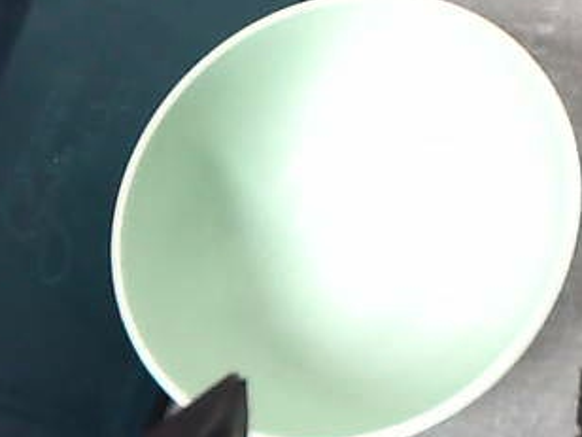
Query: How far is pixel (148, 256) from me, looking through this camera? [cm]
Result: The camera is 26.8 centimetres from pixel (148, 256).
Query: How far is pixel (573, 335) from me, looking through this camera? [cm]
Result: The camera is 25.4 centimetres from pixel (573, 335).
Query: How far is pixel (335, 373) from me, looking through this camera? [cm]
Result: The camera is 27.8 centimetres from pixel (335, 373).
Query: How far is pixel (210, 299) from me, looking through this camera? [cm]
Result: The camera is 27.9 centimetres from pixel (210, 299).
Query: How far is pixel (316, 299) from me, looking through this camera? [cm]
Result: The camera is 29.4 centimetres from pixel (316, 299).
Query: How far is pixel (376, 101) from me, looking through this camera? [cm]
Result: The camera is 30.2 centimetres from pixel (376, 101).
